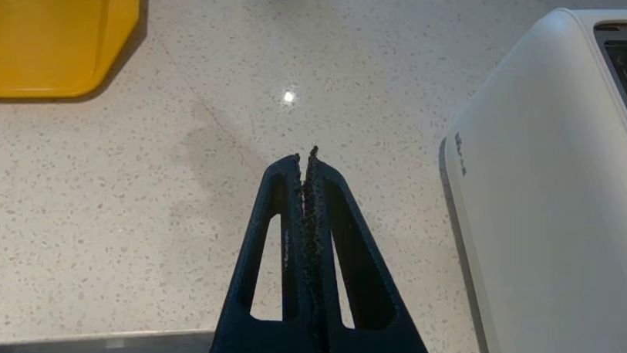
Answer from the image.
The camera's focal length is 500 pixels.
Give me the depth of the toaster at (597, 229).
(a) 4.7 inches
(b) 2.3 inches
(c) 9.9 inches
c
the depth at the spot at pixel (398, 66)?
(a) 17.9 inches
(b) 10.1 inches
a
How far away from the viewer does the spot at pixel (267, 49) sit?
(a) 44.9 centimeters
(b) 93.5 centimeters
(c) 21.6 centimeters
a
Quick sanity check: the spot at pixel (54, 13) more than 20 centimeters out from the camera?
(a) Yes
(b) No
a
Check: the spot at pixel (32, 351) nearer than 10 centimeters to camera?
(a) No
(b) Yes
a
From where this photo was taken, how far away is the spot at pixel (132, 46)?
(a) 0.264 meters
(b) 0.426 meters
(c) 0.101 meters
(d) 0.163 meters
b
